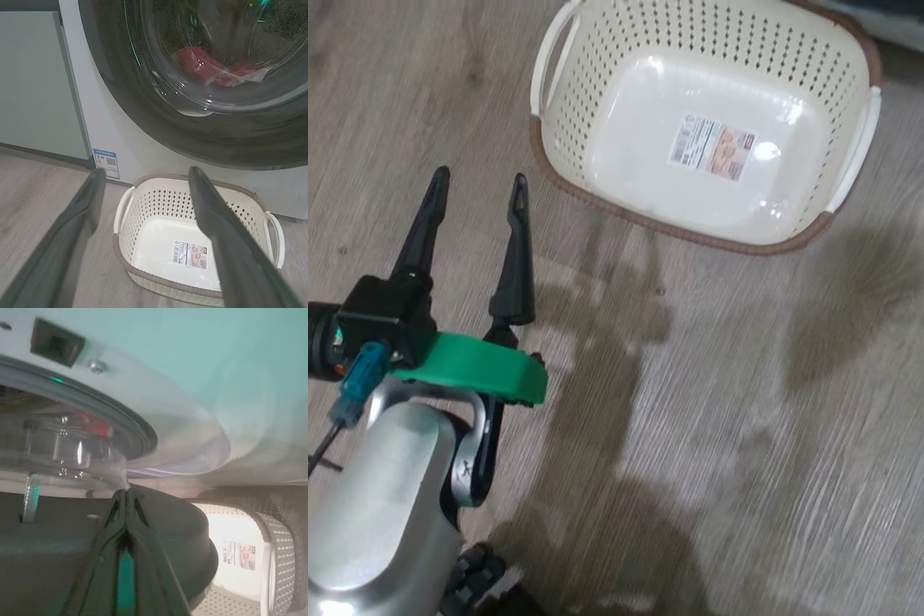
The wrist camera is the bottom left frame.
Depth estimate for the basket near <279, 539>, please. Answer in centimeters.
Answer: approx. 33.0 cm
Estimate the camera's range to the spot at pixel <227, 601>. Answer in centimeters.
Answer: approx. 48.5 cm
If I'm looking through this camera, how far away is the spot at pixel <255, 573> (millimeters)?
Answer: approx. 471 mm
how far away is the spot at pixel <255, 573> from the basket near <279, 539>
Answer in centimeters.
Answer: approx. 19.4 cm
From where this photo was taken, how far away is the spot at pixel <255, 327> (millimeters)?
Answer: approx. 83 mm
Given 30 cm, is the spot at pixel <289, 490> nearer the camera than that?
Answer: no
